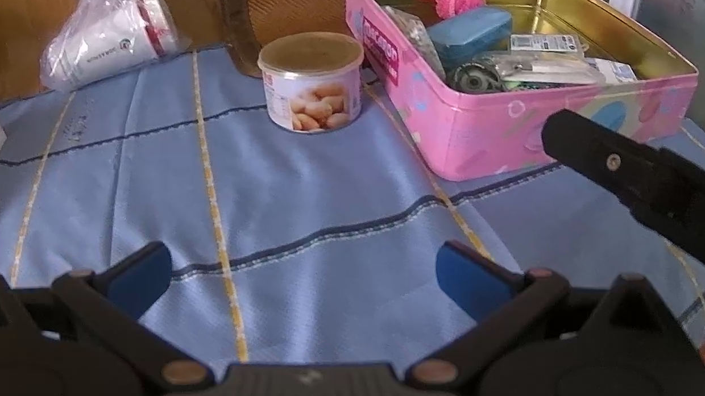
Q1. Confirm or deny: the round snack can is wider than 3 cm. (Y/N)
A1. Y.

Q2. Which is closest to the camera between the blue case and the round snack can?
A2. round snack can

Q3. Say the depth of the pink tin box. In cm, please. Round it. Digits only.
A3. 25

